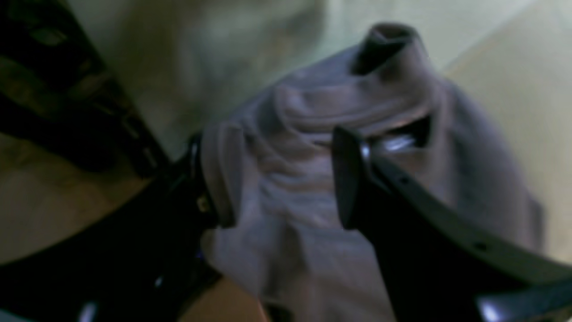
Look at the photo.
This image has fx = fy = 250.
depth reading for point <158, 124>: 20.5 cm
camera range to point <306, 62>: 21.4 cm
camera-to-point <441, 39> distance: 21.6 cm
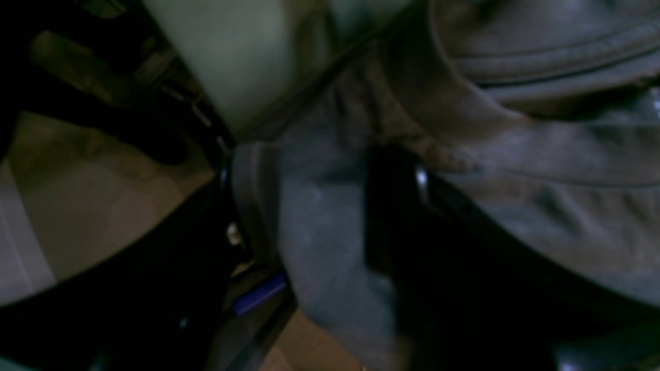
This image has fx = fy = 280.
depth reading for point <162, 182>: 100.9 cm
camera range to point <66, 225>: 104.0 cm
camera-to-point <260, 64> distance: 15.0 cm
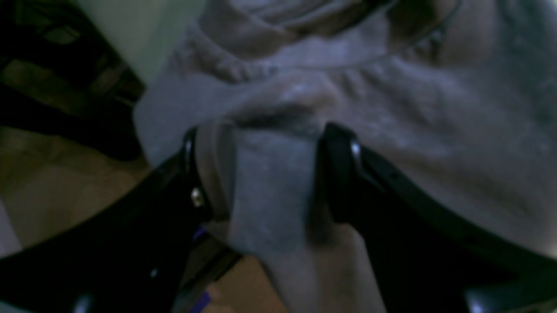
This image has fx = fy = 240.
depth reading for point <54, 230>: 100.2 cm
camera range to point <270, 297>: 89.4 cm
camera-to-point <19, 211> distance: 101.1 cm
